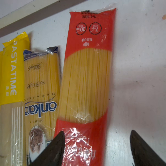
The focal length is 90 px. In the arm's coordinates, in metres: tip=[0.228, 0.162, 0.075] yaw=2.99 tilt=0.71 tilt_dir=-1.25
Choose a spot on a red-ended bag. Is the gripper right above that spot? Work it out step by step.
Red-ended bag: at (87, 80)
Spot straight below the gripper: (107, 122)
Gap right in the picture ≈ -0.026 m
Gap up in the picture ≈ 0.061 m
Picture right, in the arm's axes = (cos(yaw), sin(yaw)) = (cos(2.99), sin(2.99)) = (-0.989, 0.151)
Picture up, in the arm's axes = (-sin(yaw), cos(yaw)) = (-0.151, -0.989)
Move = gap right × picture right + gap up × picture up = -0.026 × (-0.989, 0.151) + 0.061 × (-0.151, -0.989) = (0.017, -0.064) m
New position = tip + move = (0.228, 0.162) + (0.017, -0.064) = (0.245, 0.098) m
Length of the move = √(0.017² + (-0.064)²) = 0.066 m
Lined up (within 0.02 m)? 0.066 ≥ 0.02, so no
